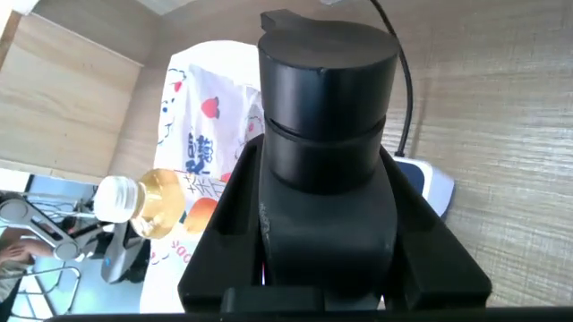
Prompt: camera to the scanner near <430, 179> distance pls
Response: 0.220 meters

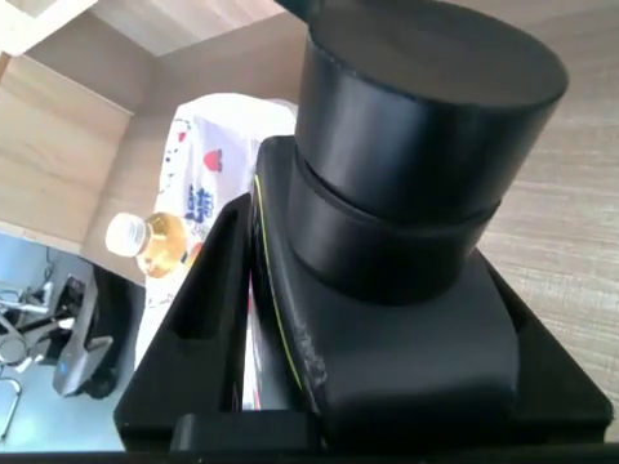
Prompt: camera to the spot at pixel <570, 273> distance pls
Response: 0.347 meters

